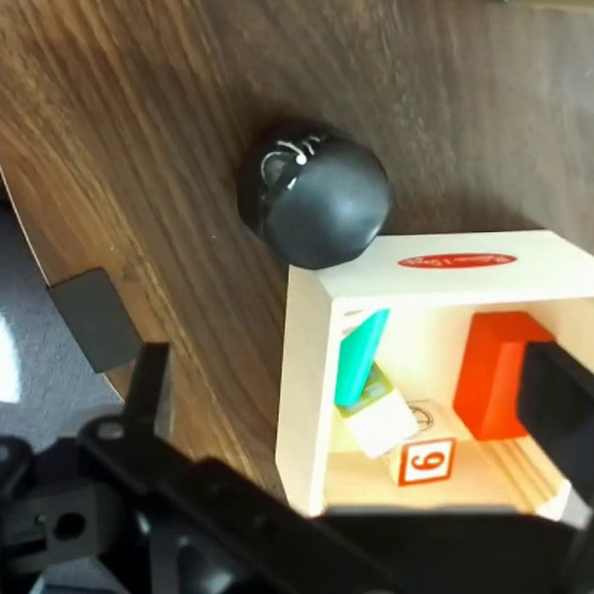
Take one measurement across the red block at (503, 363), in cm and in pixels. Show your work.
Actual size: about 6.6 cm
Endpoints: (485, 440), (517, 311)
Size in pixels = sqrt((517 - 485)^2 + (440 - 311)^2) = 133 px
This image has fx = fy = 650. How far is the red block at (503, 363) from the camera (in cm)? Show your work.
Depth = focal length * actual size / size in pixels = 650 * 6.6 / 133 = 32.3 cm
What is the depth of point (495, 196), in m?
0.30
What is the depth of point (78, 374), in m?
0.98
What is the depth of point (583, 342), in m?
0.28
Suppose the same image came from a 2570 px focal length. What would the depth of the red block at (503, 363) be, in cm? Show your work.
Depth = focal length * actual size / size in pixels = 2570 * 6.6 / 133 = 127.5 cm
